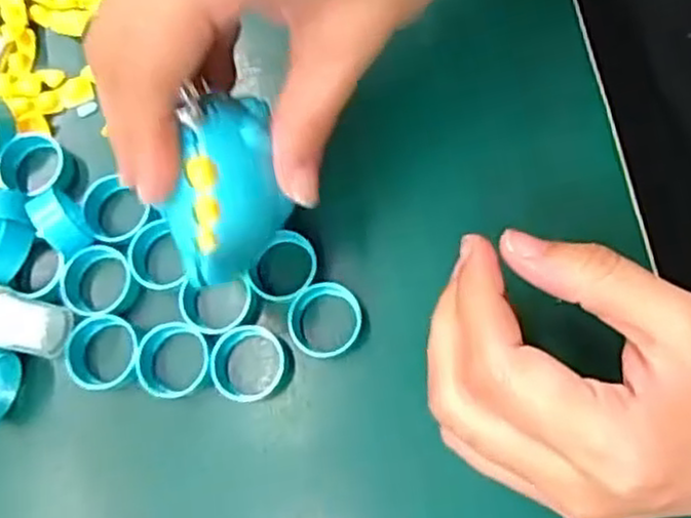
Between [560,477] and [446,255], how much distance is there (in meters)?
0.107

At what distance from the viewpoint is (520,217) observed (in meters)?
0.287

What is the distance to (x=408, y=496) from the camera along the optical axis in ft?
0.899

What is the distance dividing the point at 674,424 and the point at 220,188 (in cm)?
13.8

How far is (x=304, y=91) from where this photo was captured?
21.5 centimetres

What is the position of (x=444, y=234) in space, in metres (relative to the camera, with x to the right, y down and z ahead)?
(0.039, -0.010, 0.289)

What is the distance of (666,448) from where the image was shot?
0.606 feet

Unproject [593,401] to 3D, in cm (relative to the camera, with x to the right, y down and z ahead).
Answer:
(6.3, 3.6, 18.9)

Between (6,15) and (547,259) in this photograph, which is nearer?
(547,259)

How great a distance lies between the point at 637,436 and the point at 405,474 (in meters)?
0.108

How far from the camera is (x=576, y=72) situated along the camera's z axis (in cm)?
27.4

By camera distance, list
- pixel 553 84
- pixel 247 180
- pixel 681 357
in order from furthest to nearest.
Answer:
pixel 553 84, pixel 247 180, pixel 681 357

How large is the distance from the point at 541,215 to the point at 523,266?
7.3 centimetres

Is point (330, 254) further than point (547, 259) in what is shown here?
Yes

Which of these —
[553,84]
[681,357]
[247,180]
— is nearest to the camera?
[681,357]

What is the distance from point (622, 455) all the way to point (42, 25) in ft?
0.895

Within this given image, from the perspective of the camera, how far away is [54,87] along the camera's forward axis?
0.997 feet

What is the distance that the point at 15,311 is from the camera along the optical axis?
26.9 centimetres

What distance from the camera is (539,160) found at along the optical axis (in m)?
0.284

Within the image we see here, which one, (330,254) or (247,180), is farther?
(330,254)

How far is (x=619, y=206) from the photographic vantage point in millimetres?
280

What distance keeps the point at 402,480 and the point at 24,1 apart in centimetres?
23.9

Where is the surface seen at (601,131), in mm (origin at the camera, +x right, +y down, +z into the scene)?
(98, -49, 278)
